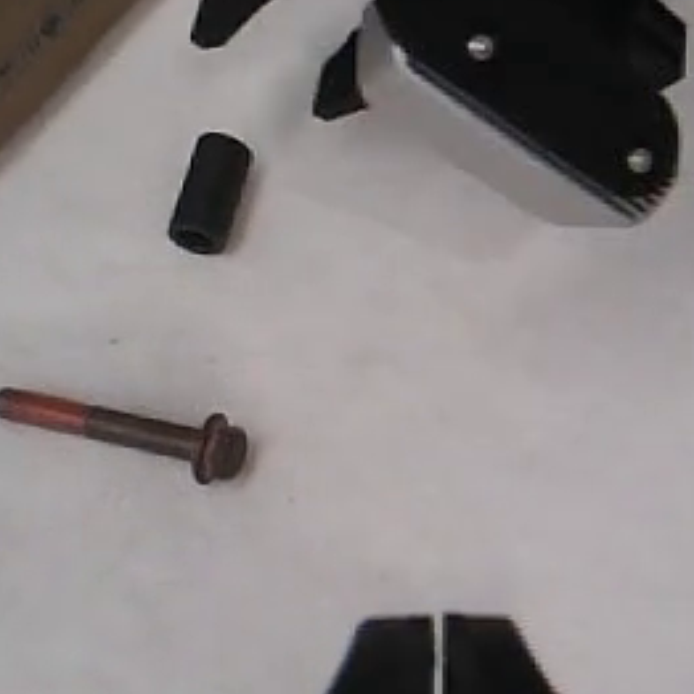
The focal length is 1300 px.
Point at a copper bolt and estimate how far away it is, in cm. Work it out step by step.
Position in the image: (218, 448)
Endpoints: (22, 426), (248, 453)
Apparent size = √((248 - 22)² + (453 - 426)²) = 228 px
Actual size ≈ 6.8 cm
Depth = focal length × actual size / apparent size = 1300 × 6.8 / 228 = 38.8 cm
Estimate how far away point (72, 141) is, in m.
0.426
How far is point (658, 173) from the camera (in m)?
0.269
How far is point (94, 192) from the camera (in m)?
0.418
